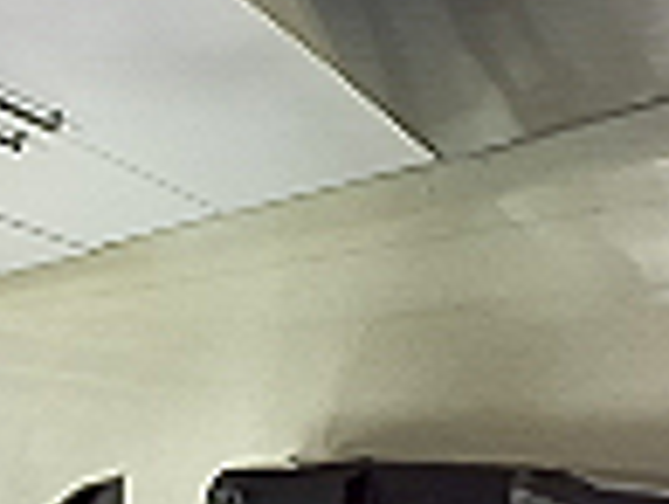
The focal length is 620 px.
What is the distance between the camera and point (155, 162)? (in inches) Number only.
42.5
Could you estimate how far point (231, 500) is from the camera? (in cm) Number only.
85.0
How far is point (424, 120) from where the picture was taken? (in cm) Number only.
93.8
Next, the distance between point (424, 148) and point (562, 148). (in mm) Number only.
216
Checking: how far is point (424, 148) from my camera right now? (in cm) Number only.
101.8
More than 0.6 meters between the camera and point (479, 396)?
Yes
